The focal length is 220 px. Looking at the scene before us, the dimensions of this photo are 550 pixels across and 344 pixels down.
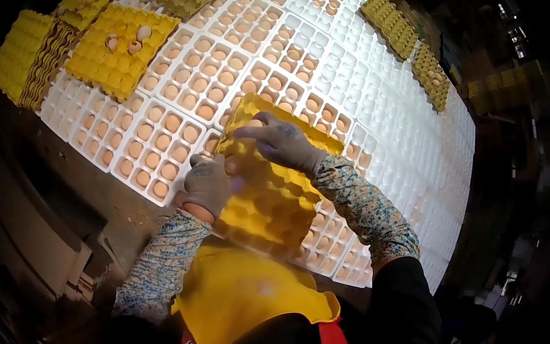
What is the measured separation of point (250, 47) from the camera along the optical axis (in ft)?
1.921

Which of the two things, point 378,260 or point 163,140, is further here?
point 163,140

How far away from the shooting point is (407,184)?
0.751 metres

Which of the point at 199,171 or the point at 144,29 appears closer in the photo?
the point at 199,171

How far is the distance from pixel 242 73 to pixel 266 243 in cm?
46.8

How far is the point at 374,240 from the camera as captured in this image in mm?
336

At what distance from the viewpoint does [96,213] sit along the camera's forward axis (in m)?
1.094

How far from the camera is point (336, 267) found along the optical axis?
2.132 feet

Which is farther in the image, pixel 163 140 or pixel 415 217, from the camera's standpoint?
pixel 415 217

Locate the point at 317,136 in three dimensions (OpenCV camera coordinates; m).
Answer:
(0.110, -0.090, 0.545)

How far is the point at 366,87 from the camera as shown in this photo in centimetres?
68.4

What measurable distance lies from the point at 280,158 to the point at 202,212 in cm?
15.9

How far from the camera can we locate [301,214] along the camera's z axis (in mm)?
530

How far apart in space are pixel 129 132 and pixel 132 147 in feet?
0.149

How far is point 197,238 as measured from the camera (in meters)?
0.310

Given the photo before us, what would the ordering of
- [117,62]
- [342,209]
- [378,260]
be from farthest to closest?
[117,62]
[342,209]
[378,260]

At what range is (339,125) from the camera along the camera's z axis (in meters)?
0.663

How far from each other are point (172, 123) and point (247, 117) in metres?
0.224

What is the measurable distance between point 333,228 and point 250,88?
1.590 ft

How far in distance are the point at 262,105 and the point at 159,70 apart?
1.116 feet

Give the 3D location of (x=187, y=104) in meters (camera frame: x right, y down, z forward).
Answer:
(-0.236, -0.183, 0.533)

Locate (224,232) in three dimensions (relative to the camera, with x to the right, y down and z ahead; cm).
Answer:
(-13.0, 16.3, 54.7)

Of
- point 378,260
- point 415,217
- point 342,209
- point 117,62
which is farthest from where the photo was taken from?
point 415,217
